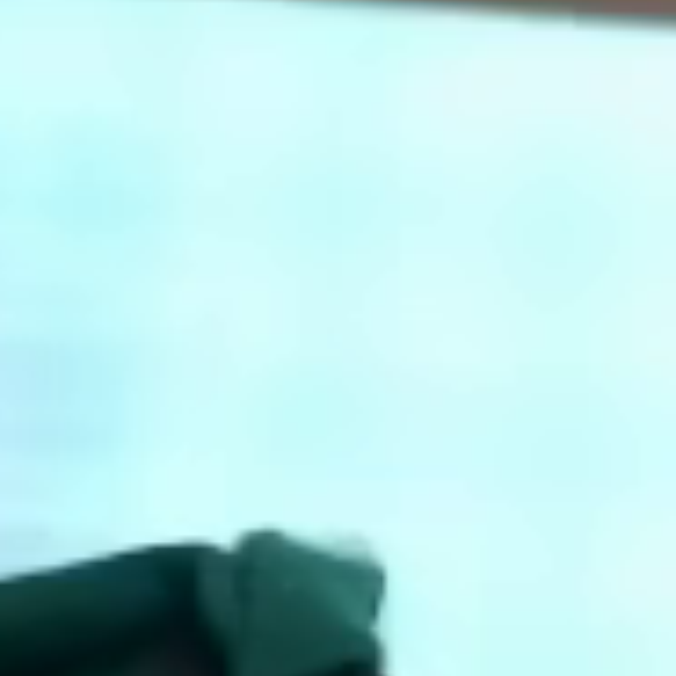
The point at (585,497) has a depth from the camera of 22 inches.
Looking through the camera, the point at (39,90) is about 24 inches away.
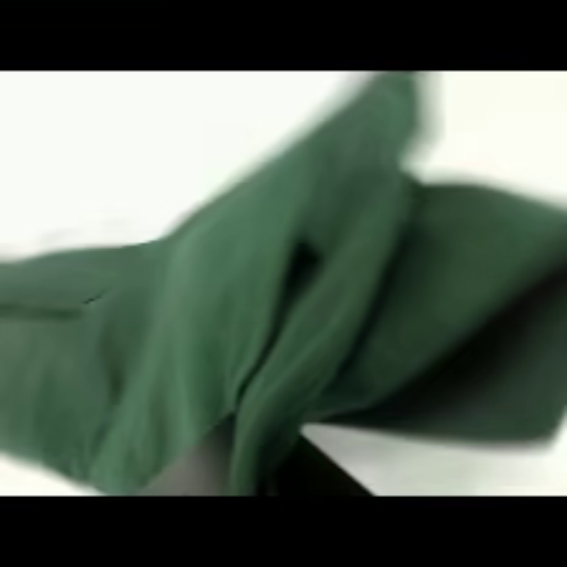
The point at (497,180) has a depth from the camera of 8 inches.
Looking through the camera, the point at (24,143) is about 15 inches away.
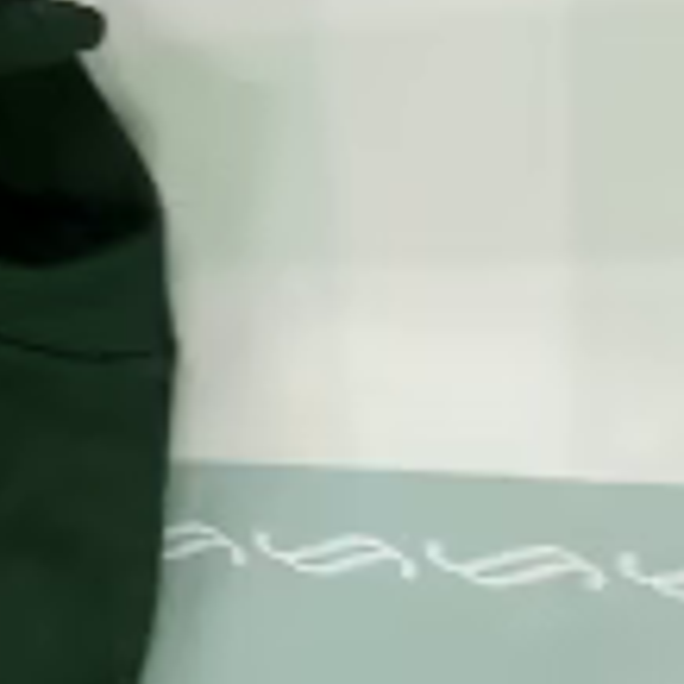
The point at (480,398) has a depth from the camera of 11 inches.
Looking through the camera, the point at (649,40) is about 9 inches away.
